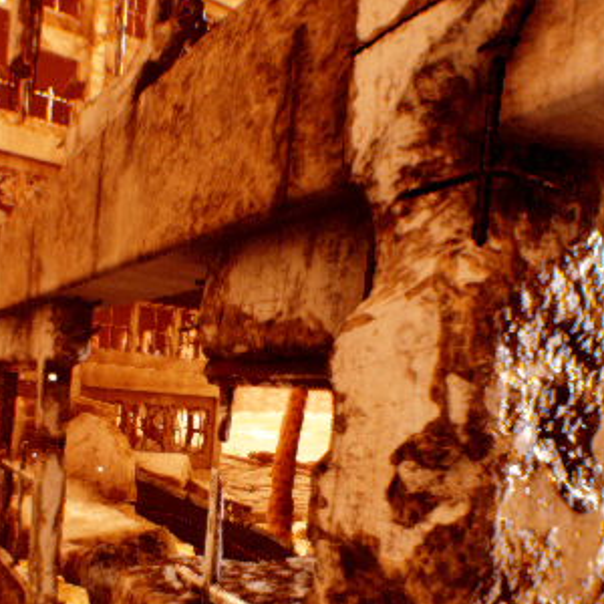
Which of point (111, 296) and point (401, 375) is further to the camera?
point (111, 296)

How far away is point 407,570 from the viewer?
1120 mm

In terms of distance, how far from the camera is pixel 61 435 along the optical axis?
3.85 m

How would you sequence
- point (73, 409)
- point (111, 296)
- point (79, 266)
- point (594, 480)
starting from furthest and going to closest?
point (73, 409) → point (111, 296) → point (79, 266) → point (594, 480)

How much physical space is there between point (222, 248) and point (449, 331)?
1.19m

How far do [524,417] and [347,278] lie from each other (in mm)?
602

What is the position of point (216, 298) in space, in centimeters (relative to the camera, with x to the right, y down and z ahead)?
(-29, 0, 218)

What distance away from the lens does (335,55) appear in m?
1.69

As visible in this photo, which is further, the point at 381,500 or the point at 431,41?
the point at 431,41

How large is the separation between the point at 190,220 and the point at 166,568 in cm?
152

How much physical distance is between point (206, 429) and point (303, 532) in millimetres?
7800

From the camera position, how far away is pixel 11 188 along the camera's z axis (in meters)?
20.8

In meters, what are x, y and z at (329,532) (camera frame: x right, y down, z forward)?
(0.06, 0.48, 1.30)

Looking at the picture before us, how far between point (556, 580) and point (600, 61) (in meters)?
0.89

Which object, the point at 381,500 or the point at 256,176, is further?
the point at 256,176

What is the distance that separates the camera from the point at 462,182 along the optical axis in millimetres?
1257

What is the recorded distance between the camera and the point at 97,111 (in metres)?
3.47

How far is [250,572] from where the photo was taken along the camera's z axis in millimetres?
2635

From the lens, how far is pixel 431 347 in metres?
1.18

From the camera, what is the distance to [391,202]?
4.53 feet

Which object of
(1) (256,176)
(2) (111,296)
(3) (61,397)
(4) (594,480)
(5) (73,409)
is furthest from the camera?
(5) (73,409)

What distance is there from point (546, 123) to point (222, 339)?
3.89 feet

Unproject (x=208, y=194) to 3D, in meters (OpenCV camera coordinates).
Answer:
(-0.31, -0.32, 2.12)
